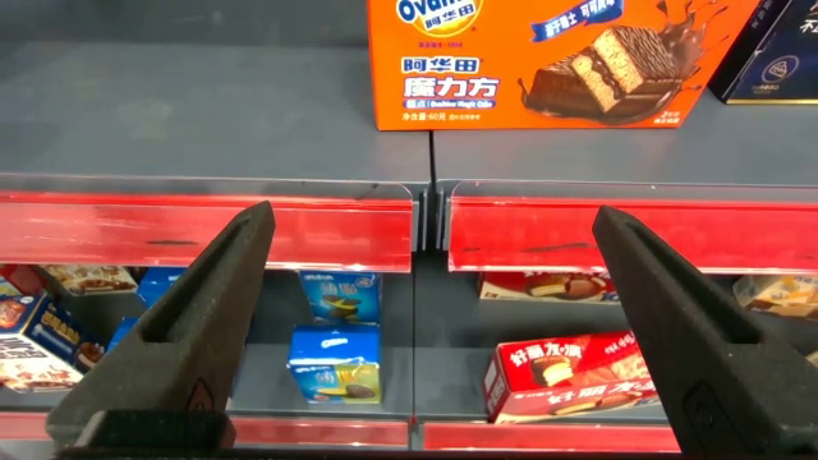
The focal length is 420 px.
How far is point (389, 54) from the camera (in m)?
0.202
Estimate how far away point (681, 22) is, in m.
0.193
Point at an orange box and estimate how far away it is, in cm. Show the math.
Position in the image: (537, 64)
Edge pixels: (371, 65), (718, 65)
Span in pixels = 718 - 371 = 347 px
Real span: about 17.5 cm
Depth = focal length * real span / span in pixels = 420 * 17.5 / 347 = 21.2 cm
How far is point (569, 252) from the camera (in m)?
0.222
